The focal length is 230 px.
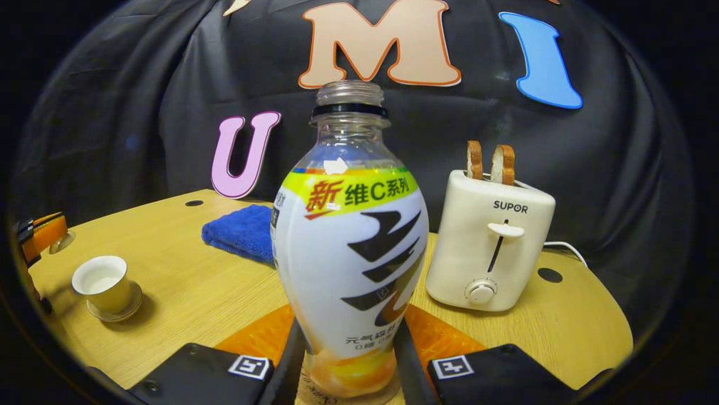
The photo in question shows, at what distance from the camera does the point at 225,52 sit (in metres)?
0.62

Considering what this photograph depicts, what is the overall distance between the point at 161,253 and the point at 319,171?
1.390 feet

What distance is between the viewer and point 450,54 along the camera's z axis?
1.186 ft

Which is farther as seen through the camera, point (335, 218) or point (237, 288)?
point (237, 288)

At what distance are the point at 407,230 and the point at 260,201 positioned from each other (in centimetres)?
69.6

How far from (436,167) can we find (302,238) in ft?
1.49

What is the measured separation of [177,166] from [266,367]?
1.08 meters

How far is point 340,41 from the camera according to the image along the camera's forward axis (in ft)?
1.48

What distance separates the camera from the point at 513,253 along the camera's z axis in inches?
7.42

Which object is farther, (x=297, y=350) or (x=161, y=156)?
(x=161, y=156)

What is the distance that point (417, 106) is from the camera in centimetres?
44.0

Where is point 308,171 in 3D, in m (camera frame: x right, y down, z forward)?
(-0.016, -0.011, 0.071)

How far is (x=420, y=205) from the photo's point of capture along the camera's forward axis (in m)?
0.08

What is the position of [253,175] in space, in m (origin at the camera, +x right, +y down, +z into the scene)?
(-0.324, -0.096, 0.647)

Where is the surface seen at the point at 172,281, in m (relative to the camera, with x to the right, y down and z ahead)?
(-0.265, 0.126, 0.224)

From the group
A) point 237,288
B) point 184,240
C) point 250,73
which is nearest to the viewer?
point 237,288

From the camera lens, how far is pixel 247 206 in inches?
24.82

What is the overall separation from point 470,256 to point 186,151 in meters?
1.08

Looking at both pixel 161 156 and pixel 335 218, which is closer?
pixel 335 218

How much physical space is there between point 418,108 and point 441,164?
0.15 metres

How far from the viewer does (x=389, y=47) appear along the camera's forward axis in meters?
0.41

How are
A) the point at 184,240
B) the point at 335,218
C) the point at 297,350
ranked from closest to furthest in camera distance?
the point at 335,218
the point at 297,350
the point at 184,240

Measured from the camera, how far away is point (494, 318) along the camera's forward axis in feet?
0.69
